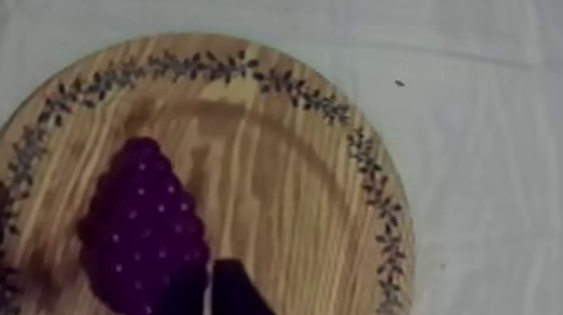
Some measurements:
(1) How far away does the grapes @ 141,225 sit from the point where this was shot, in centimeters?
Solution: 36.8
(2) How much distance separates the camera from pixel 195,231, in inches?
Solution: 15.1
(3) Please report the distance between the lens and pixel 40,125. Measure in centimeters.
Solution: 36.0
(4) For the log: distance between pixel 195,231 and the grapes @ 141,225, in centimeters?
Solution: 3.7
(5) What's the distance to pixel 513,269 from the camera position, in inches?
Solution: 19.8
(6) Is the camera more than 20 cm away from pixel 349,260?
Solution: Yes.
